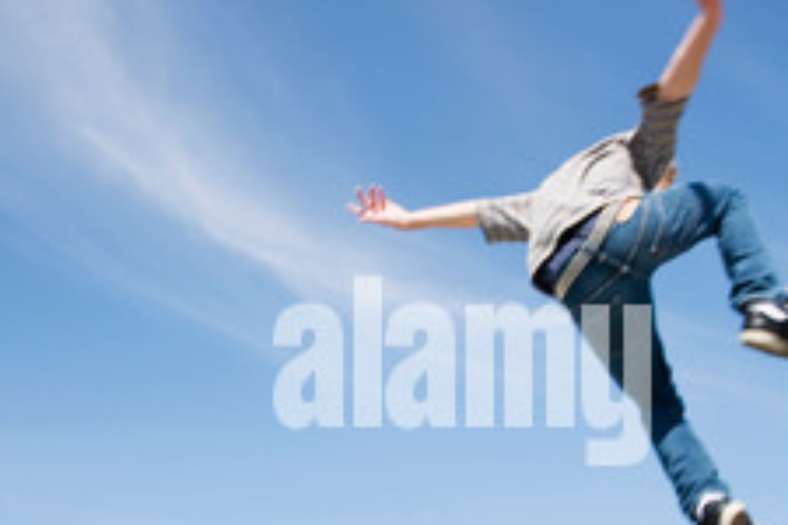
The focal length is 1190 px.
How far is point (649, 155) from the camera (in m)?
2.972
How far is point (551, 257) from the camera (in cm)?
284.9
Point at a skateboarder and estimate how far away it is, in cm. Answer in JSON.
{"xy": [625, 253], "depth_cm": 273.0}
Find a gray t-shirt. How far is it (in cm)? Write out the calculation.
Position in the image: (586, 183)
Edge pixels: (488, 239), (684, 106)
Apparent size = sqrt((684 - 488)**2 + (239 - 106)**2) = 237 px
Actual size ~ 58.1 cm
Distance = focal length * actual size / apparent size = 1190 * 58.1 / 237 = 291.7 cm
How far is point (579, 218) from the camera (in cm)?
277.5
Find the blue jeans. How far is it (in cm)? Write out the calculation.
Position in the image: (632, 285)
Edge pixels: (677, 187), (684, 512)
Apparent size = sqrt((684 - 677)**2 + (512 - 187)**2) = 325 px
Actual size ~ 76.0 cm
Distance = focal length * actual size / apparent size = 1190 * 76.0 / 325 = 278.3 cm
